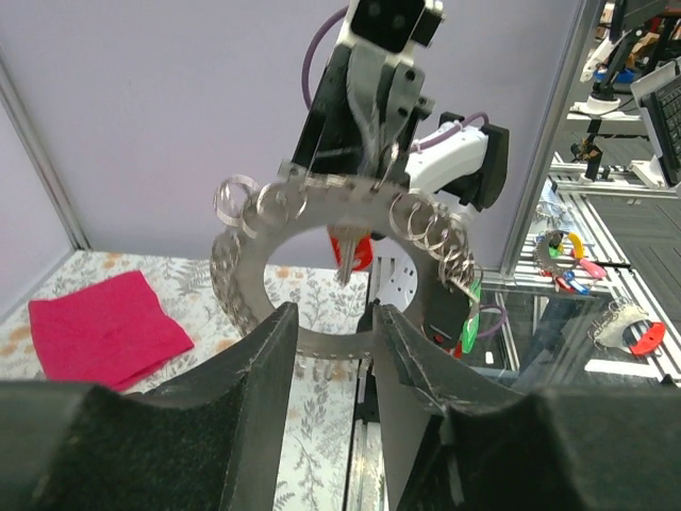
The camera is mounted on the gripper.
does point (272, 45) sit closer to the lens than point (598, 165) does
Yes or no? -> yes
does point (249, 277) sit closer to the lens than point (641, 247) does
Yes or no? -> yes
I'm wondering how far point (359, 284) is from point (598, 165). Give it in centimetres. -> around 84.4 cm
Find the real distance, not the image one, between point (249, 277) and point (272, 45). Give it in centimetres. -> around 63.8 cm
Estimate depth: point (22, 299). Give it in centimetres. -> around 85.9 cm
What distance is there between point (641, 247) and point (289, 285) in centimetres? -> around 239.8 cm
